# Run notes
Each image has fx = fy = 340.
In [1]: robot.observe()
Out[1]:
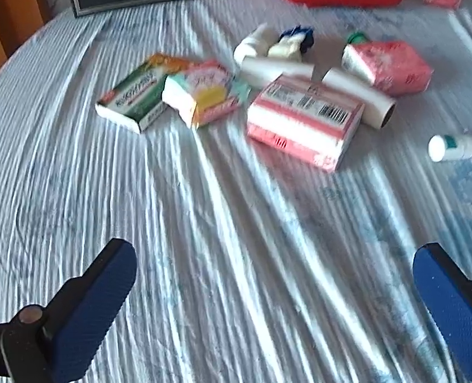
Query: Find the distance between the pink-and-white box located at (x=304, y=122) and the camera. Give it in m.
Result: Approximately 0.361 meters
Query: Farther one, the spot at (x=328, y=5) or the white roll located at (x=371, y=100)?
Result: The spot at (x=328, y=5)
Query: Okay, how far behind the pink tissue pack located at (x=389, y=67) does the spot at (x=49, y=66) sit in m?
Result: Approximately 0.106 meters
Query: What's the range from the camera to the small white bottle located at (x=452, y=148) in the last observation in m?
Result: Approximately 0.365 meters
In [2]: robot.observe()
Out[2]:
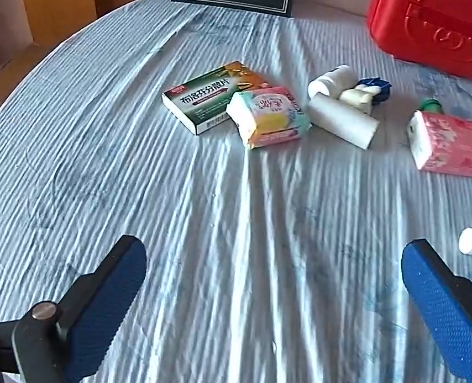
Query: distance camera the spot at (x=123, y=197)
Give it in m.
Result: Approximately 0.393 meters
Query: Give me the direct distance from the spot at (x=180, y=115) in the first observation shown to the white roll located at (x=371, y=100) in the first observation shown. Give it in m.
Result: Approximately 0.252 meters
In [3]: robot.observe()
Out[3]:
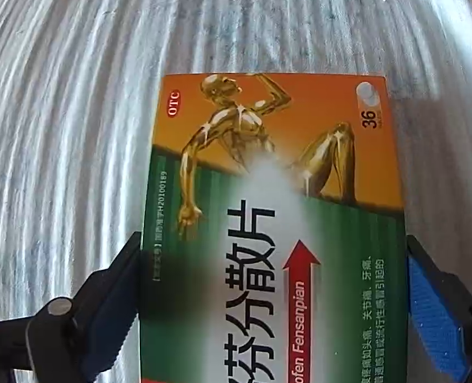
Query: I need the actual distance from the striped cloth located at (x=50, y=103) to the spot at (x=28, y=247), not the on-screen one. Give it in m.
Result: Approximately 0.070 meters
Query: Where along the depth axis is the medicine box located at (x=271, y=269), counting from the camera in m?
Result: Approximately 0.098 meters
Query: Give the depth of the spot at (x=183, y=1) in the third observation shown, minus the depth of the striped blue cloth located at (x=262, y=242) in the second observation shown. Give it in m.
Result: -0.216 meters
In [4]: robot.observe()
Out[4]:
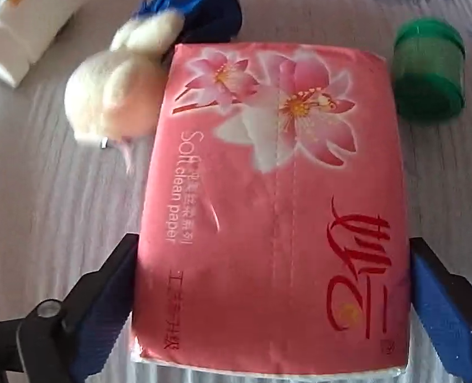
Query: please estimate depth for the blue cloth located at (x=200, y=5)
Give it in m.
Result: Approximately 0.130 meters
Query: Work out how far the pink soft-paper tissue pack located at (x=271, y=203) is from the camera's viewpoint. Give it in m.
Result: Approximately 0.100 meters
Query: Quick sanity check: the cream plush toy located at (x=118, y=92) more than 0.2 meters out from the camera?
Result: No
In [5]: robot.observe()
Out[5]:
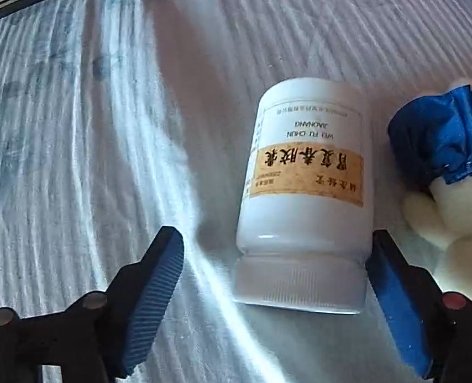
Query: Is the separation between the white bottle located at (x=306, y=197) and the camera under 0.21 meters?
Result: Yes
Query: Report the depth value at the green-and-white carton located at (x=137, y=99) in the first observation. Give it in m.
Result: Approximately 0.437 meters
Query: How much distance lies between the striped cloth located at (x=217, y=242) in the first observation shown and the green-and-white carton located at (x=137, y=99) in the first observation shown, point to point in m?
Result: Approximately 0.229 meters
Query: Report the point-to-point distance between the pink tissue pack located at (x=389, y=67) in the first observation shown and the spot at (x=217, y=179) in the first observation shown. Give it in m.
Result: Approximately 0.290 meters
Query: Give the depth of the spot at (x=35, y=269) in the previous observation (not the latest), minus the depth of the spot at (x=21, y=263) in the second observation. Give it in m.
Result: -0.187 meters
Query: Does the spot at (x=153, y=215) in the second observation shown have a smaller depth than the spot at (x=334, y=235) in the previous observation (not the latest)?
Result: No
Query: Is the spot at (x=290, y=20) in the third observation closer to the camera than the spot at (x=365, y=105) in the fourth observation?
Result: No
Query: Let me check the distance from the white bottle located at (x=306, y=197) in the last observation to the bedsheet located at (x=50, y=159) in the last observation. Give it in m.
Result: Approximately 0.130 meters
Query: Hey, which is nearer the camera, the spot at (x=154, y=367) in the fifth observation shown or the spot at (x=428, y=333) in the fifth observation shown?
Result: The spot at (x=428, y=333) in the fifth observation shown
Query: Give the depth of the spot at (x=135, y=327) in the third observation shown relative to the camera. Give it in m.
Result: Approximately 0.117 meters
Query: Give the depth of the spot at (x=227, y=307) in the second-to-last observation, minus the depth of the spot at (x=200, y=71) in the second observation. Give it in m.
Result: -0.444 meters
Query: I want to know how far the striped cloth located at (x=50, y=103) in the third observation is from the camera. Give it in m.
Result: Approximately 0.147 meters
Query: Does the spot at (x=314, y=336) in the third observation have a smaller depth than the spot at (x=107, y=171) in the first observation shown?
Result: Yes
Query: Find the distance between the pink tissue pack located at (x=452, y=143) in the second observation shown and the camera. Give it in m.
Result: Approximately 0.405 meters
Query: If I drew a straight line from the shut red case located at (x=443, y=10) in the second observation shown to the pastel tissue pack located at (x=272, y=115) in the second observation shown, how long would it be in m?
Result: Approximately 0.409 meters
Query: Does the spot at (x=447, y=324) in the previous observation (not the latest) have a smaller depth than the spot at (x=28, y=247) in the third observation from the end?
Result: Yes
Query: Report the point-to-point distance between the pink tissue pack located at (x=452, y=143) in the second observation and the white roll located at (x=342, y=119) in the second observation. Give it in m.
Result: Approximately 0.166 meters
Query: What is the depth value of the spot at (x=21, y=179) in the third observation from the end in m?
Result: Approximately 0.138 meters
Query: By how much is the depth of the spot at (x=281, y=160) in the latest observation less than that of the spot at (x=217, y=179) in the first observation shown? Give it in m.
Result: 0.271 meters
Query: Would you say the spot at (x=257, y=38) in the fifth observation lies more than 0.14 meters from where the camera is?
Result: Yes
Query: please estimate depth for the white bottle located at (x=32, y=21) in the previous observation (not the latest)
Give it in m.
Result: Approximately 0.149 meters
